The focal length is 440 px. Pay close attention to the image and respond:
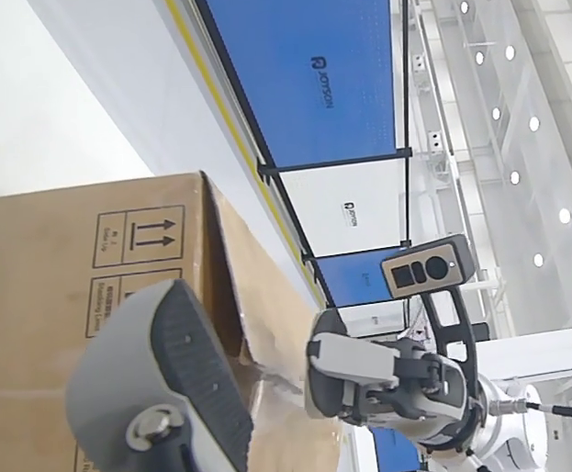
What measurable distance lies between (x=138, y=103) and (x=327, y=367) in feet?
6.435

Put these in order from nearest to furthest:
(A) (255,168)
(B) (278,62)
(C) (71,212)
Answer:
(C) (71,212) → (B) (278,62) → (A) (255,168)

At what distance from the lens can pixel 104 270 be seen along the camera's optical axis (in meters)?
0.257

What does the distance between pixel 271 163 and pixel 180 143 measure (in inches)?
51.45

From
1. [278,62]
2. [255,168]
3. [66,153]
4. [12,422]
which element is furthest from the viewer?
[255,168]

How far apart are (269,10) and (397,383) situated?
8.648 ft

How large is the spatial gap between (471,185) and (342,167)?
4.542 m

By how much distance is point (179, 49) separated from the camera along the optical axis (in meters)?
2.464

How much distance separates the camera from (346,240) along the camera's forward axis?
4.443 m

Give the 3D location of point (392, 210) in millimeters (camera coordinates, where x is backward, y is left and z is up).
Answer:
(-3967, -949, 243)

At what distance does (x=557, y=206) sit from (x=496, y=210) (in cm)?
124.4

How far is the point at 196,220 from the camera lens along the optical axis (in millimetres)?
258

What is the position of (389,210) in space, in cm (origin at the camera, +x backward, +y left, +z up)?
(-397.2, -92.4, 24.2)

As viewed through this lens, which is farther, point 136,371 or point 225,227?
point 225,227

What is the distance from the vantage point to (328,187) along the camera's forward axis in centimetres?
378.9

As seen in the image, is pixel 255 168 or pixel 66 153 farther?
pixel 255 168

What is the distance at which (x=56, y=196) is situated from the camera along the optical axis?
0.288 m

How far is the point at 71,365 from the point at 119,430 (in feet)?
0.553

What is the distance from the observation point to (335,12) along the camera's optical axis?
251.0cm

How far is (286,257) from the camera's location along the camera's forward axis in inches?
162.36

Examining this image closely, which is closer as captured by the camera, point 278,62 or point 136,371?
point 136,371

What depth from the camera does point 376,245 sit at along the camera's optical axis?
175.11 inches

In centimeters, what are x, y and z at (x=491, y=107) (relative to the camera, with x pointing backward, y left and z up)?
(-734.4, -351.2, 229.9)
